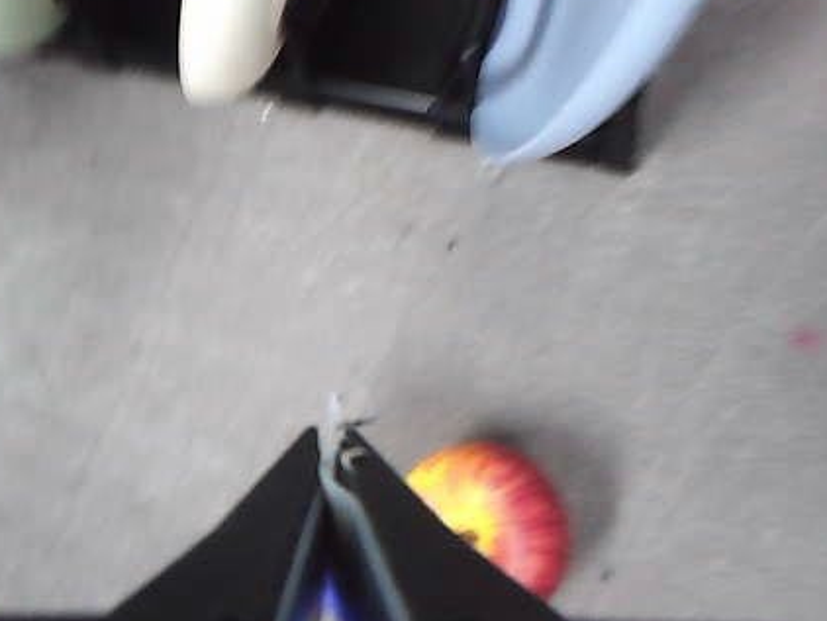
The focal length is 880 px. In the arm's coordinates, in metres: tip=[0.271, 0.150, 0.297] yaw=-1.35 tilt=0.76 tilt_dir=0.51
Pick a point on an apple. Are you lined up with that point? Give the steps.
Apple: at (492, 514)
Going straight down, the gripper lands at: (493, 553)
Error right in the image ≈ 0.006 m
Error up in the image ≈ 0.011 m
Image right, in the arm's axes = (cos(yaw), sin(yaw)) = (cos(-1.35), sin(-1.35)) = (0.219, -0.976)
Image up, in the arm's axes = (-sin(yaw), cos(yaw)) = (0.976, 0.219)
Move = error right · image right + error up · image up = 0.006 · (0.219, -0.976) + 0.011 · (0.976, 0.219) = (0.012, -0.003) m
New position = tip + move = (0.271, 0.150) + (0.012, -0.003) = (0.283, 0.147) m
Distance to move = √(0.012² + (-0.003)²) = 0.012 m
Lined up (within 0.02 m)? 0.012 < 0.02, so yes
